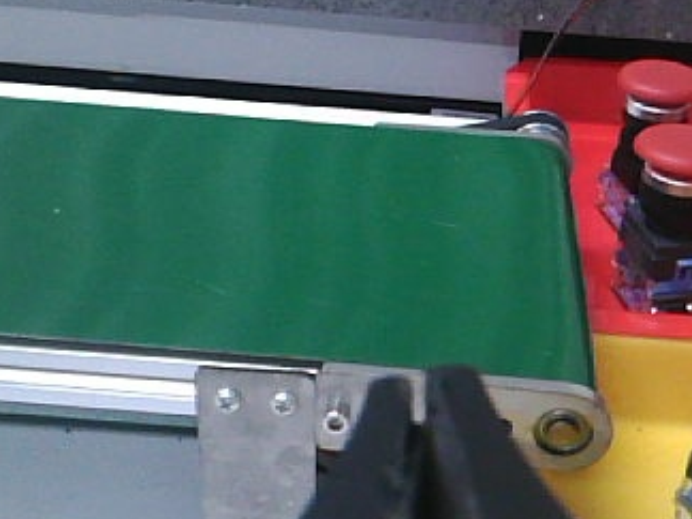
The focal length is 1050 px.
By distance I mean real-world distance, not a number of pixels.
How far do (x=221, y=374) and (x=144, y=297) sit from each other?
40 millimetres

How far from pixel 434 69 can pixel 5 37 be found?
0.805 feet

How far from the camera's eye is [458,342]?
305 mm

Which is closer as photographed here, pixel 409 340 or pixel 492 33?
pixel 409 340

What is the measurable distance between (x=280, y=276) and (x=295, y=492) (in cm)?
6.4

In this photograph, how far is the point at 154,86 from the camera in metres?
0.618

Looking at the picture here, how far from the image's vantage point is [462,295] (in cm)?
32.4

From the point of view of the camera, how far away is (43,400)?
12.20 inches

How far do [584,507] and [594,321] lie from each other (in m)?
0.067

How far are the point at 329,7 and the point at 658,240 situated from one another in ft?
0.789

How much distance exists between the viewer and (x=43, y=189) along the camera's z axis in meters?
0.374

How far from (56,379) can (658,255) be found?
0.227 metres

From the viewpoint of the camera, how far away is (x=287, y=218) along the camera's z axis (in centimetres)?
36.0

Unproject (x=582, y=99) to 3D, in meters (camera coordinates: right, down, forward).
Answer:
(0.132, -0.089, 0.577)

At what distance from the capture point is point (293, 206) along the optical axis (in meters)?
0.368

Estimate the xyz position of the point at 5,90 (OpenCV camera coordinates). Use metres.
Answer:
(-0.192, -0.096, 0.603)

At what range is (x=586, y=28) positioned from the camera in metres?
0.547

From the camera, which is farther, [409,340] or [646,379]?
[646,379]

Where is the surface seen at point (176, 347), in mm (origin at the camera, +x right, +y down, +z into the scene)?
(-47, 24, 300)

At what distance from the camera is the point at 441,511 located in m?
0.089

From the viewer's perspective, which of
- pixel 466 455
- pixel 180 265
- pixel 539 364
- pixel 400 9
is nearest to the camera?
pixel 466 455

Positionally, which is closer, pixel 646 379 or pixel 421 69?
pixel 646 379

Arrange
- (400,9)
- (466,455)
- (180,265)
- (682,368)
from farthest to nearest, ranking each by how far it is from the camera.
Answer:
(400,9) > (682,368) > (180,265) > (466,455)
